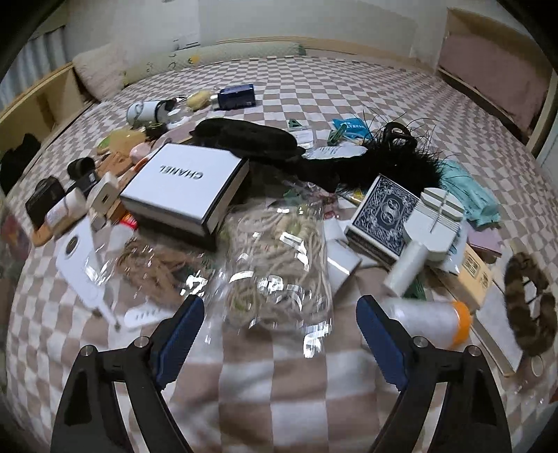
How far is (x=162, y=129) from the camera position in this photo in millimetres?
340

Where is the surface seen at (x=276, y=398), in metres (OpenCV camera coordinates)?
(-0.003, 0.115, 0.124)

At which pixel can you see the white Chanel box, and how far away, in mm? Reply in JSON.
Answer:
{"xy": [185, 184], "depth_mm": 179}

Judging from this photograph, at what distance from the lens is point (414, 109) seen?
1.388 ft

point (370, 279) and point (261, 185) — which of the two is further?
point (261, 185)

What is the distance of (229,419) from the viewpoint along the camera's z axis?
11.3 centimetres

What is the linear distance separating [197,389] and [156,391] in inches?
4.22

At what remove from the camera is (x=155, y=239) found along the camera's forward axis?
0.202m

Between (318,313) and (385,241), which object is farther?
(385,241)

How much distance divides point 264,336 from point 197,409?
84mm

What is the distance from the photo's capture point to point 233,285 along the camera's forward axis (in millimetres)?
136

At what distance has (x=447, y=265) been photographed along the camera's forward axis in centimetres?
14.6

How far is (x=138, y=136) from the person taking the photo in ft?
0.989

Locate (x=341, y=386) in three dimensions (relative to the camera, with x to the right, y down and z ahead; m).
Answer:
(0.045, 0.108, 0.126)

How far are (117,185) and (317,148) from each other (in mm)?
266

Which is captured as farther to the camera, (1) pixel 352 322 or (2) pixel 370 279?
(2) pixel 370 279

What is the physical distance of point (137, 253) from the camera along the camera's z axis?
184 millimetres

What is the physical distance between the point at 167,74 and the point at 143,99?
0.319 m

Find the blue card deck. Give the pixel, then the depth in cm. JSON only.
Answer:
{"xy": [381, 212], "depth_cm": 19.0}
